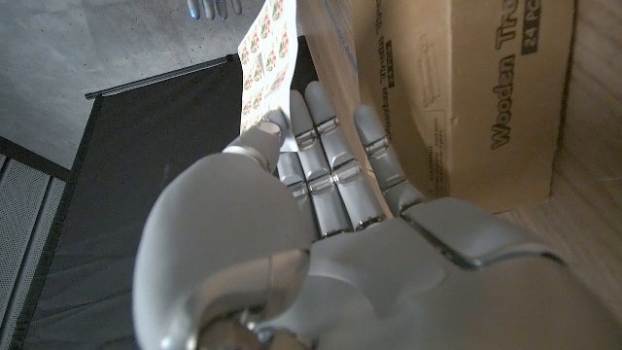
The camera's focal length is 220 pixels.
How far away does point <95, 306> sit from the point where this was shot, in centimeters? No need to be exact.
~51 cm.

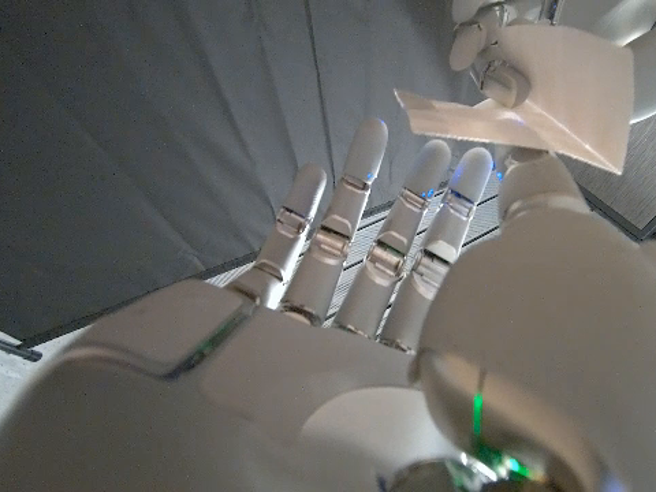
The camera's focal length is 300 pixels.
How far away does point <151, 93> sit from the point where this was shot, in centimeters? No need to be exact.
~51 cm.

